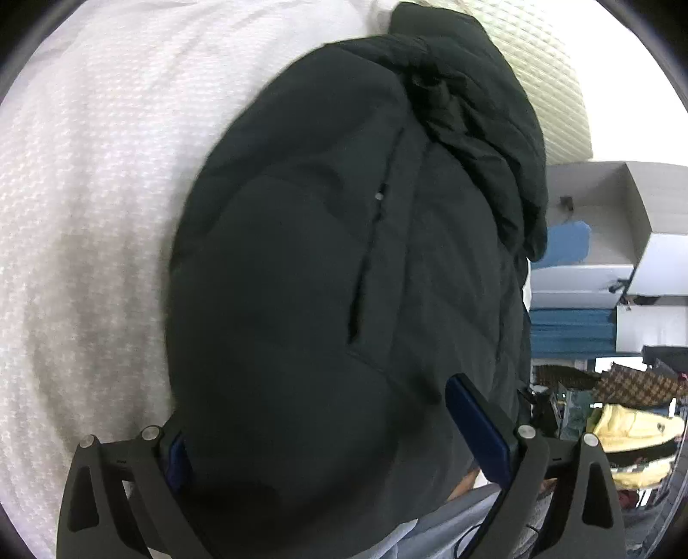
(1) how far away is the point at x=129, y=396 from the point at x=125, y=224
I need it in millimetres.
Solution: 75 mm.
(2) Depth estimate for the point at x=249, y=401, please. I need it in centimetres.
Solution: 7.4 cm.
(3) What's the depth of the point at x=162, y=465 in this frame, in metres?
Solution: 0.053 m.
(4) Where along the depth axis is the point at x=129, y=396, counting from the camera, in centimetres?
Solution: 8.1 cm.
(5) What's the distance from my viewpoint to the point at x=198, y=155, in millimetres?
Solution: 105 mm.
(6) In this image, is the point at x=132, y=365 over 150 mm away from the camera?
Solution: No.
